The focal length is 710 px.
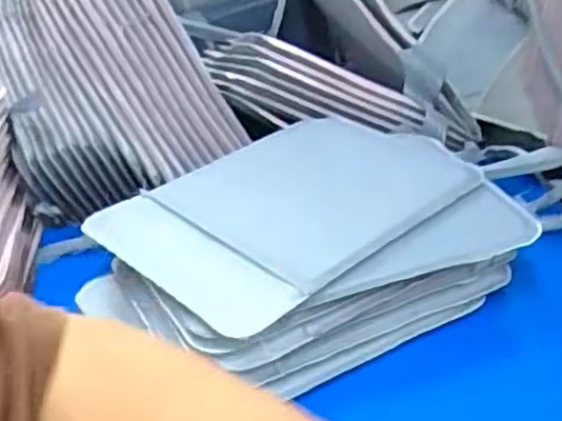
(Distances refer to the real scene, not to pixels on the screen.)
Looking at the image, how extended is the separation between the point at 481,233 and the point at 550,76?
30.3cm

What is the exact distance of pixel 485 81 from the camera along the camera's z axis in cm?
98.5

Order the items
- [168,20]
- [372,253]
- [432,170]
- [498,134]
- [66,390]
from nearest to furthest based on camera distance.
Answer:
1. [66,390]
2. [372,253]
3. [432,170]
4. [168,20]
5. [498,134]

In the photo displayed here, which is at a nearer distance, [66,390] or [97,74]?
[66,390]

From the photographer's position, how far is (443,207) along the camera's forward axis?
0.621 metres

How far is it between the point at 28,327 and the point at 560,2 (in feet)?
2.152

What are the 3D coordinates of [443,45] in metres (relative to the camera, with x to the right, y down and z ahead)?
(0.237, -0.240, 1.045)

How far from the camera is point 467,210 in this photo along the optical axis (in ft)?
2.035

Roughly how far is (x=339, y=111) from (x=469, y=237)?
295 mm

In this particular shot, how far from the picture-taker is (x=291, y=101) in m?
0.820

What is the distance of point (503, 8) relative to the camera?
3.293 feet

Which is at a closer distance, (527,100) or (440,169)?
(440,169)

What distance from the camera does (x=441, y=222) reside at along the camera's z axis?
608mm

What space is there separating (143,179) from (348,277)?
318 millimetres

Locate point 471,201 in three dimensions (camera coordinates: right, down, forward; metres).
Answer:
(0.169, -0.008, 0.628)

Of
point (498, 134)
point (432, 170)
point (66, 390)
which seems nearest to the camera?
point (66, 390)

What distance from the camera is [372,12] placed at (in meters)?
0.860

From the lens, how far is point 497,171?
75.4 cm

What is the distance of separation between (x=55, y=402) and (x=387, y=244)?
34.5cm

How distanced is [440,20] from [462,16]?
0.038m

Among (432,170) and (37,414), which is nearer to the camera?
(37,414)

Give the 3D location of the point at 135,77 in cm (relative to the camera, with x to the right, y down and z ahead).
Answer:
(-16.1, -14.7, 81.6)

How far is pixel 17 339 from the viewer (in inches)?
11.76
